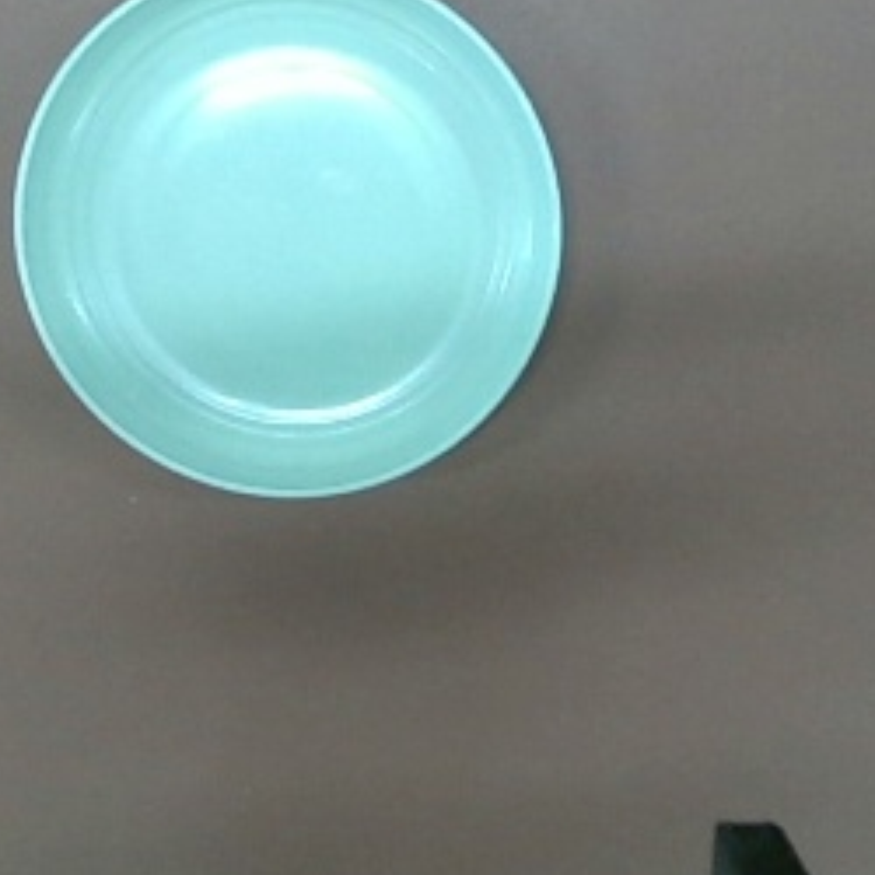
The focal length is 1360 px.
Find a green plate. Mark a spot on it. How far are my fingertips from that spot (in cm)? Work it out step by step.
Where the fingertips would meet: at (317, 853), depth ≈ 16.4 cm
Green plate: at (288, 218), depth ≈ 50.8 cm
Ahead = object depth - fingertip depth = 50.8 - 16.4 = 34.4 cm
Right of the fingertips ≈ -3.2 cm
Down from the fingertips ≈ -10.8 cm
Total distance = √(ahead² + right² + down²) = √(34.4² + (-3.2)² + (-10.8)²) = 36.2 cm
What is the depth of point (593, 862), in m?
0.56
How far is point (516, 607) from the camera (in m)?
0.54
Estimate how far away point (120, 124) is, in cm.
50.0
